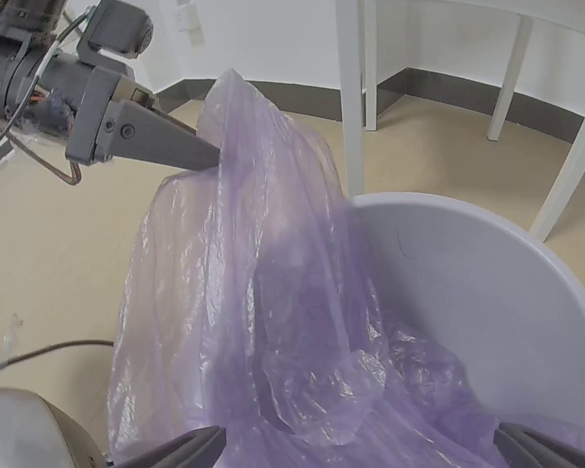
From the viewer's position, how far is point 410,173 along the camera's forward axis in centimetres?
59.8

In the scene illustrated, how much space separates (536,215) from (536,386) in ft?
1.60

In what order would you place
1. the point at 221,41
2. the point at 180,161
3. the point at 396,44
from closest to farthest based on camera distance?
the point at 180,161 → the point at 396,44 → the point at 221,41

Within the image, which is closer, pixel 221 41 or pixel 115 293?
pixel 115 293

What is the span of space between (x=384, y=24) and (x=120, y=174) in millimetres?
851

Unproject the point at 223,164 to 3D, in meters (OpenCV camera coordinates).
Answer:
(-0.035, -0.035, 0.149)

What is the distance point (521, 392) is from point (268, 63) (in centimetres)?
96.1

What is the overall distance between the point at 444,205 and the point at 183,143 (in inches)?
6.39

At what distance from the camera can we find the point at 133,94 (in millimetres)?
171

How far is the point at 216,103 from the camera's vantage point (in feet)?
0.54

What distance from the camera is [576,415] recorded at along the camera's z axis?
0.273 feet

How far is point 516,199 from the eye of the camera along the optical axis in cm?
49.2

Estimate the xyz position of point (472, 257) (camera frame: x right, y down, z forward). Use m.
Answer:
(0.117, 0.012, 0.169)

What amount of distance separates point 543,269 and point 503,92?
0.66m

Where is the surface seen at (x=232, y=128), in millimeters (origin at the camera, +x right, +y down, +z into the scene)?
(-33, -55, 155)

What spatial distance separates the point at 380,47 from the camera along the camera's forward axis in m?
0.69

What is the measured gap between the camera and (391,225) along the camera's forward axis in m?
0.19

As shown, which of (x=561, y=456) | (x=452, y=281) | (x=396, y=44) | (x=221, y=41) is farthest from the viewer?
(x=221, y=41)

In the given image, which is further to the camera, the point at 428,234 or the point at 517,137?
the point at 517,137

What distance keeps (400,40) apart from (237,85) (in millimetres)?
845

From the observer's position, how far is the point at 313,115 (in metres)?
0.85

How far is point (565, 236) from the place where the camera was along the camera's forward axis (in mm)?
406

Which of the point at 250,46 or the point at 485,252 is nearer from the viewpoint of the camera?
the point at 485,252
